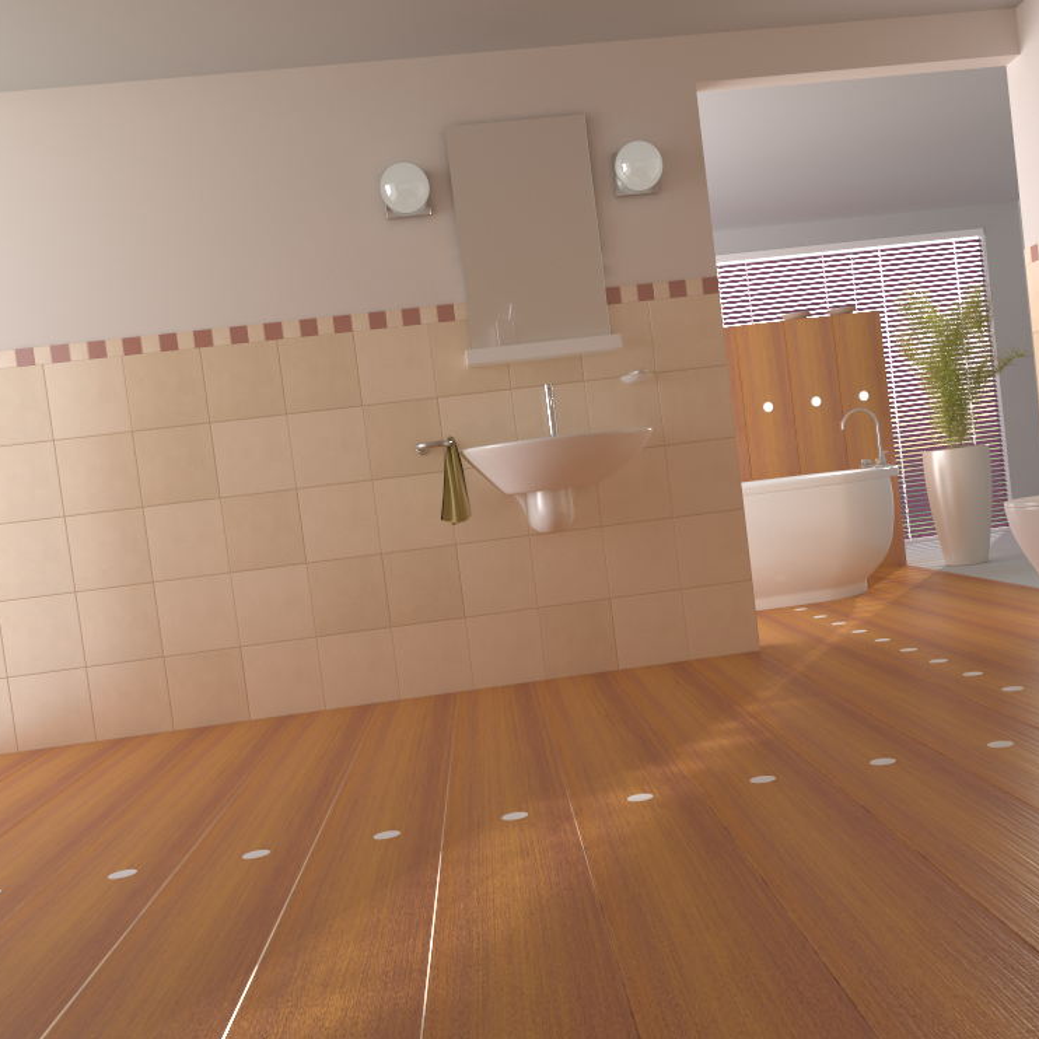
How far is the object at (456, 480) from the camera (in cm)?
431.9
